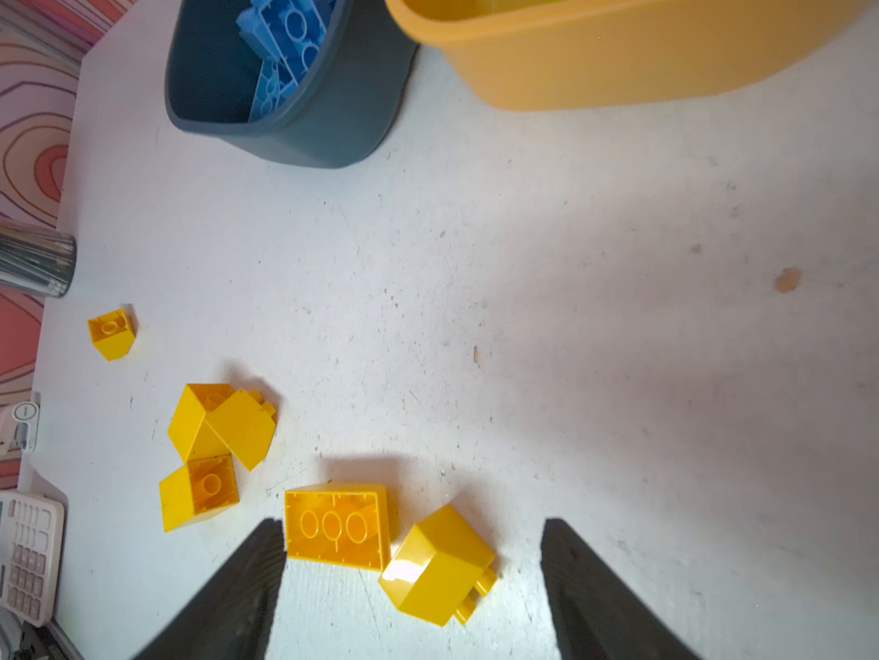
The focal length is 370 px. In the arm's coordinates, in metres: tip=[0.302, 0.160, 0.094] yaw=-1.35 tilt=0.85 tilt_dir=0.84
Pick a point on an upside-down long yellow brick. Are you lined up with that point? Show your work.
Upside-down long yellow brick: at (335, 524)
Where the gripper would land if lowered vertically: (503, 483)
Error right in the image ≈ -0.080 m
Error up in the image ≈ -0.023 m
Image right, in the arm's axes = (cos(yaw), sin(yaw)) = (cos(-1.35), sin(-1.35)) = (0.219, -0.976)
Image up, in the arm's axes = (-sin(yaw), cos(yaw)) = (0.976, 0.219)
Move = error right × image right + error up × image up = -0.080 × (0.219, -0.976) + (-0.023) × (0.976, 0.219) = (-0.040, 0.073) m
Target = tip + move = (0.302, 0.160) + (-0.040, 0.073) = (0.262, 0.233) m
Distance to move = √((-0.040)² + 0.073²) = 0.083 m
Lined up (within 0.02 m)? 0.083 ≥ 0.02, so no
